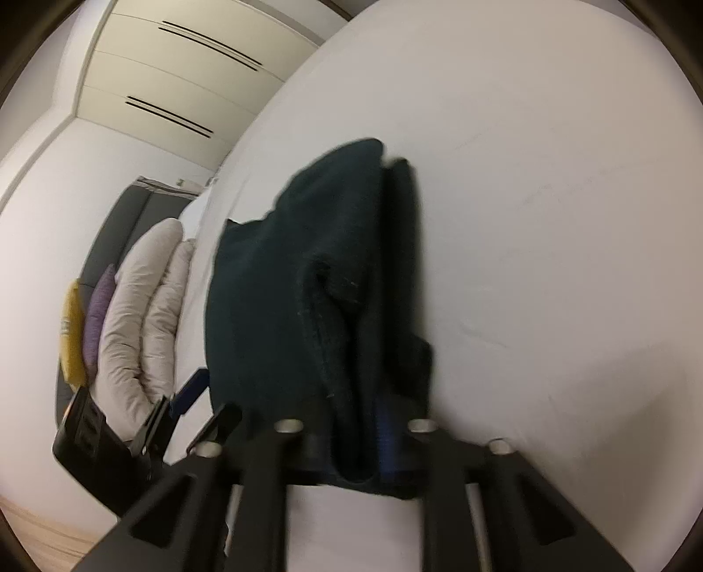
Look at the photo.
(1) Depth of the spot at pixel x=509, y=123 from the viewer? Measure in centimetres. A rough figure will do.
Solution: Close to 10 centimetres.
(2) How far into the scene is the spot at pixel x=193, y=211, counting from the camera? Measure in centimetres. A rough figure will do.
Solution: The spot at pixel x=193, y=211 sits about 132 centimetres away.
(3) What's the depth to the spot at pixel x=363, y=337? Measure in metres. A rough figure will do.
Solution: Approximately 0.11 metres.
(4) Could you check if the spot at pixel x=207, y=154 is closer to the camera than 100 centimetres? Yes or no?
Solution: No
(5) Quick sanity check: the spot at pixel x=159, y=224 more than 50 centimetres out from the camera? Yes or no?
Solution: Yes
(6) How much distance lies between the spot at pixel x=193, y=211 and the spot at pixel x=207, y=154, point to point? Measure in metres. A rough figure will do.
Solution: approx 1.26 metres
